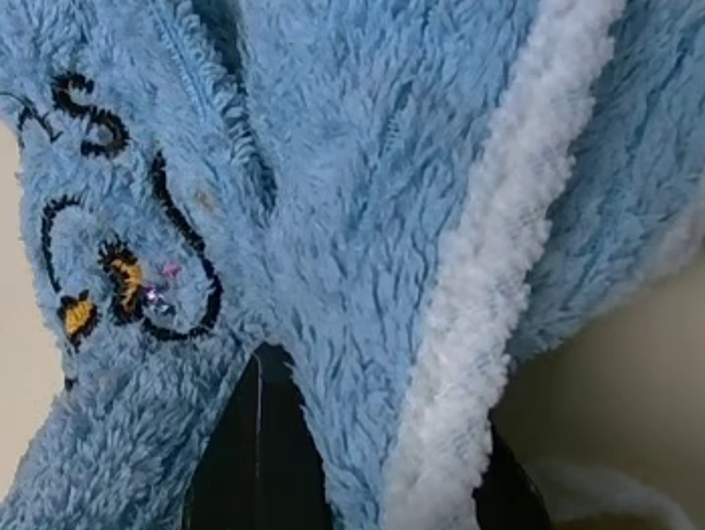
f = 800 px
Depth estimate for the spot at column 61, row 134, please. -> 12.8 cm
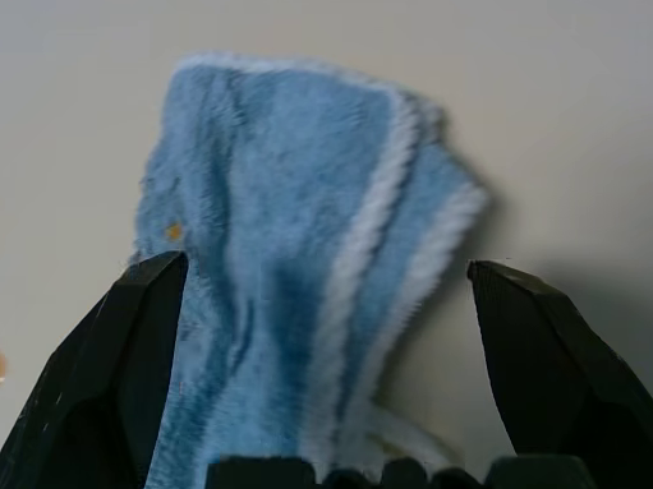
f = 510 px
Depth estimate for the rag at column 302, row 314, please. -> 16.0 cm
